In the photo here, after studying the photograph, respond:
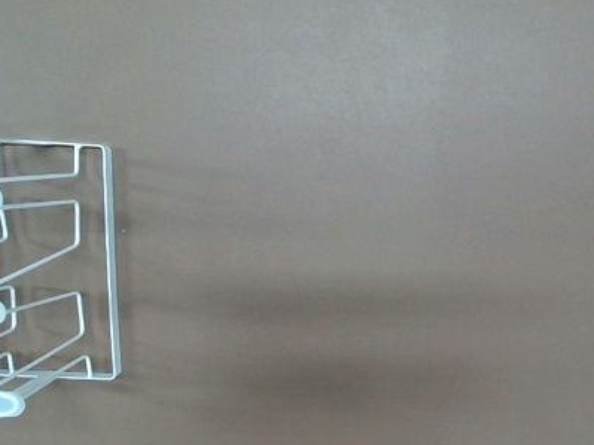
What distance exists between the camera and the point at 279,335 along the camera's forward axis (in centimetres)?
56.5

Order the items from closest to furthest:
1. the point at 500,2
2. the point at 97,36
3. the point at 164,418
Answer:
1. the point at 500,2
2. the point at 97,36
3. the point at 164,418

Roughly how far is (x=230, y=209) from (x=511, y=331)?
0.964ft

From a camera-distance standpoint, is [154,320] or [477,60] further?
[154,320]

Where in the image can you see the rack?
[37,279]

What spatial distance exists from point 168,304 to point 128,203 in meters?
0.103

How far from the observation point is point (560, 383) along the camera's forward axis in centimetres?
53.0

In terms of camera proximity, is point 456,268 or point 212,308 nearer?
point 456,268

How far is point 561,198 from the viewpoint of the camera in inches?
20.14

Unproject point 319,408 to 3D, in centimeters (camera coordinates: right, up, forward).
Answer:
(2.2, -18.7, 56.9)

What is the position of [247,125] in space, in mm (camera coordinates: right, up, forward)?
(-43, 87, 547)

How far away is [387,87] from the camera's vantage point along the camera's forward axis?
52.5 cm

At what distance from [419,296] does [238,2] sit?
313 millimetres

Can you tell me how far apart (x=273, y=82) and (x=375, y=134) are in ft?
0.340

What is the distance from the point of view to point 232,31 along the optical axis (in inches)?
21.24

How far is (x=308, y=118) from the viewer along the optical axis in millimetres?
538

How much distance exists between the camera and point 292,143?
0.543 metres

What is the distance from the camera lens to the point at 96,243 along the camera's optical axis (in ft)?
1.904
